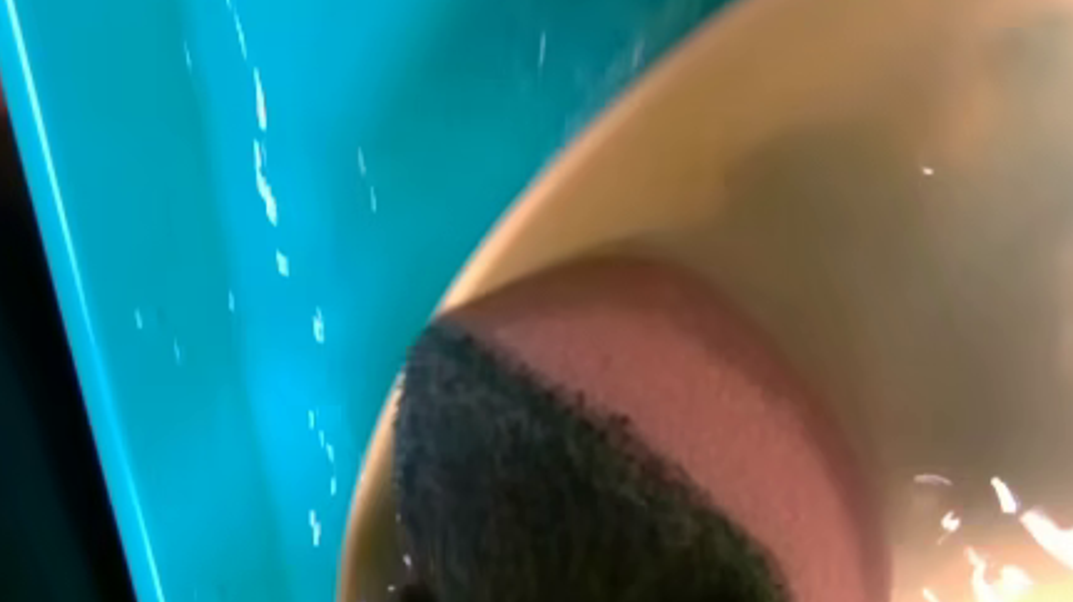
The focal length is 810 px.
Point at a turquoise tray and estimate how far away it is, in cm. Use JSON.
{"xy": [312, 46], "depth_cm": 9.0}
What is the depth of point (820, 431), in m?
0.088
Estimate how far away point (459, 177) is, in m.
0.089
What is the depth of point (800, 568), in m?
0.084
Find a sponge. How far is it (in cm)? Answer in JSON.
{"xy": [638, 518], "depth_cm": 8.0}
